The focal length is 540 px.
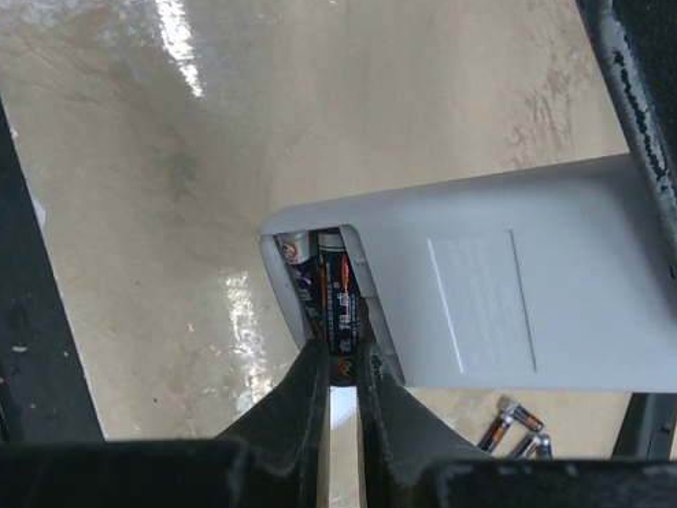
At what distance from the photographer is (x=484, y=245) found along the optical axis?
0.370ft

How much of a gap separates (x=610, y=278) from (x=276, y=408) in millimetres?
70

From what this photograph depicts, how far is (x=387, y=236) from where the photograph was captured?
0.12m

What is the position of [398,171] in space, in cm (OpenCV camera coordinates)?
(3.6, -5.0, 33.2)

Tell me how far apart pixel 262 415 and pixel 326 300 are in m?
0.05

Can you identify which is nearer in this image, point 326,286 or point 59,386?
point 326,286

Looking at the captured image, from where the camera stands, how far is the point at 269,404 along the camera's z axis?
0.09 meters

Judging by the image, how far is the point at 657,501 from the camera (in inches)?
1.19

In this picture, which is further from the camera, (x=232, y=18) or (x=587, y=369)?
(x=232, y=18)

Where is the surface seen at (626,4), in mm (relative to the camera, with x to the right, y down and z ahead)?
(36, -31, 68)

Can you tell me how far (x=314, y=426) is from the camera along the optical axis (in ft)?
0.27

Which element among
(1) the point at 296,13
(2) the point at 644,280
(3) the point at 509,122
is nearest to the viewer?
(2) the point at 644,280

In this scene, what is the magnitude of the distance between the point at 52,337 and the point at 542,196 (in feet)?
0.81

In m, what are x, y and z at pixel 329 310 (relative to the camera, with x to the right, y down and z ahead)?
(-0.002, 0.014, 0.137)

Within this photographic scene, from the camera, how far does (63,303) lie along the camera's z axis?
264 mm

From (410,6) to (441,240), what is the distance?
0.859 ft

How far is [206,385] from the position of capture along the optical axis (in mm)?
290

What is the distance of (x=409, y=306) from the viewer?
12.6cm

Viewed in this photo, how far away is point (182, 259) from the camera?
28.4 centimetres

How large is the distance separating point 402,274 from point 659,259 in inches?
2.03

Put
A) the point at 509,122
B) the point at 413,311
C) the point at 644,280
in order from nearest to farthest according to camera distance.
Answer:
1. the point at 644,280
2. the point at 413,311
3. the point at 509,122

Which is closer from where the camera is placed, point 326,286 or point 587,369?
point 587,369

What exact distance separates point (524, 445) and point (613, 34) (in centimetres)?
36.2
